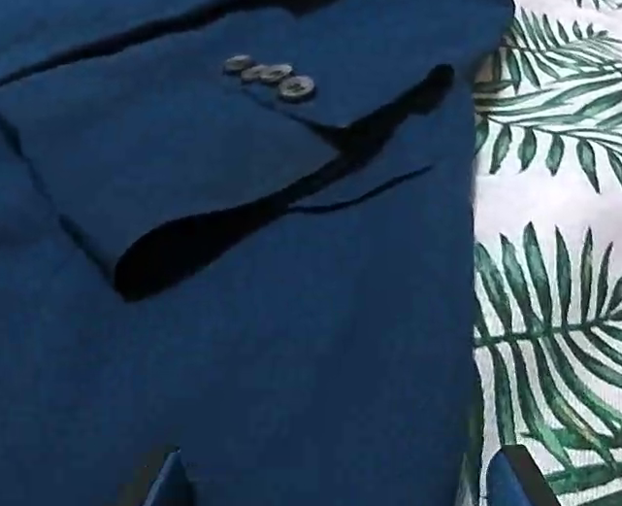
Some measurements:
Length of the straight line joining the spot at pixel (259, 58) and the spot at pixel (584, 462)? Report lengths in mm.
That's roughly 193 mm.

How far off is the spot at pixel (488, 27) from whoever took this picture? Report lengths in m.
That's 0.250 m.

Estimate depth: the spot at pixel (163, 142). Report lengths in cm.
It's about 19.8 cm away.

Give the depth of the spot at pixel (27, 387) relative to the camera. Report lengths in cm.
About 13.7 cm from the camera.

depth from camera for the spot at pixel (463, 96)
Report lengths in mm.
It's roughly 203 mm from the lens.

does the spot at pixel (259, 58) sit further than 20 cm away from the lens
Yes.

